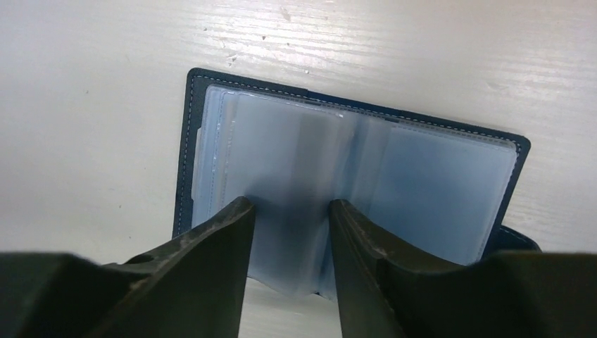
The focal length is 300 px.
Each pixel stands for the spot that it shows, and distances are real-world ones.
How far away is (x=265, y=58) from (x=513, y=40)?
0.111 meters

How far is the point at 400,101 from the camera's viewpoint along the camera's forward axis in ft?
0.469

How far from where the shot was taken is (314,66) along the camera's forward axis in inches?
5.65

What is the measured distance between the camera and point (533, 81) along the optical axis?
13.5cm

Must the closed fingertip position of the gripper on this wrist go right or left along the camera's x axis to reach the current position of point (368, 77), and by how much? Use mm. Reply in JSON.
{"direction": "right", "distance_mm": 36}

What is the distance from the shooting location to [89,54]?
0.503 feet

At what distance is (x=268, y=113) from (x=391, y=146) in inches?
2.32

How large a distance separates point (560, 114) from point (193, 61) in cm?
17.4

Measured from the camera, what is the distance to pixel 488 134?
0.142m

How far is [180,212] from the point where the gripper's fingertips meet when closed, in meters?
0.064

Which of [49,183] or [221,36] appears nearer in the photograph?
[221,36]

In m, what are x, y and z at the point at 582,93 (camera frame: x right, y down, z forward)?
(0.128, -0.033, 0.134)

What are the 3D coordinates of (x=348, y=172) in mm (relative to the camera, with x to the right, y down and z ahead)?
(24, 2, 143)

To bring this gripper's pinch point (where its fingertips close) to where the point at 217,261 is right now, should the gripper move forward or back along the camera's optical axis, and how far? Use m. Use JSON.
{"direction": "back", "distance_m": 0.064}

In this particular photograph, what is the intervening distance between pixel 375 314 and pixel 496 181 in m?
0.104

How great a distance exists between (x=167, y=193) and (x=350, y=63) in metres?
0.117

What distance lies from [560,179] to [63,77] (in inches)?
10.01

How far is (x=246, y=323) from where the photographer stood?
0.182 metres

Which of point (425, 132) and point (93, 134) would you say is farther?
point (93, 134)

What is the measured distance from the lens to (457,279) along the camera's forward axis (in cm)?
4.1

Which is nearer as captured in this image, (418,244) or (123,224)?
(418,244)

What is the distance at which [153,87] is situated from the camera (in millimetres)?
154

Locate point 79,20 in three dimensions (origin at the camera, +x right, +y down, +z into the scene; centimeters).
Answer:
(-10.8, -7.3, 15.0)

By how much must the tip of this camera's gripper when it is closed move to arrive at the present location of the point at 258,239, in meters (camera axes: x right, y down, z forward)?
(-0.017, 0.017, 0.002)

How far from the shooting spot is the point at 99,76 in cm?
15.5
